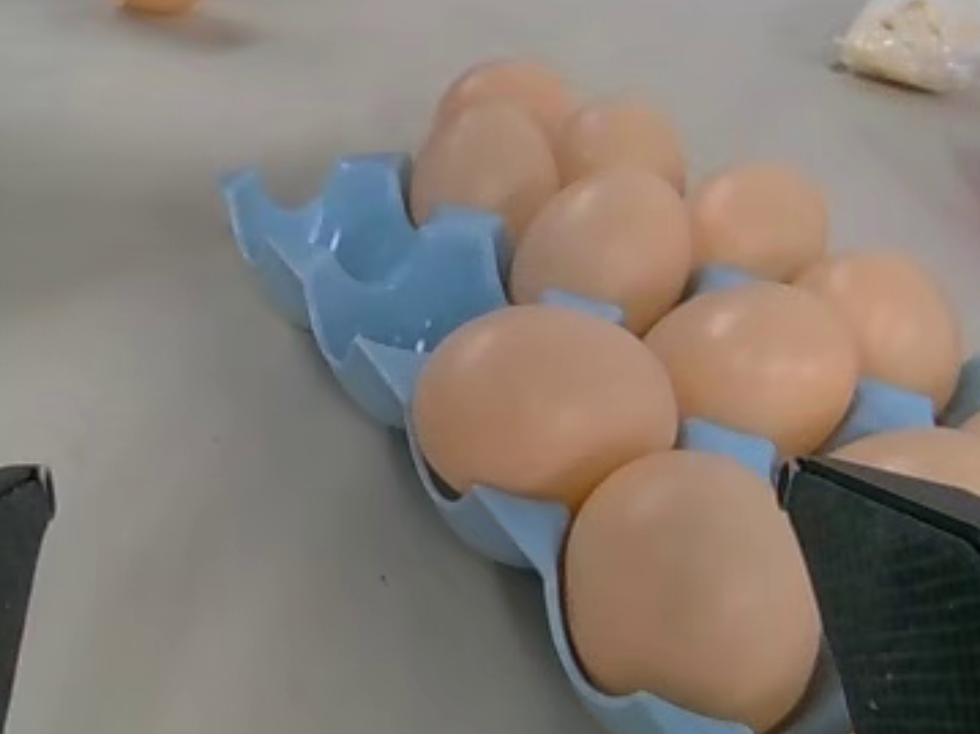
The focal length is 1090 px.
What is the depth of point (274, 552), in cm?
21.5
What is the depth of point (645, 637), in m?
0.17
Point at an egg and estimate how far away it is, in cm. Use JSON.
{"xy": [539, 397], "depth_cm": 19.4}
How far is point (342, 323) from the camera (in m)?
0.24
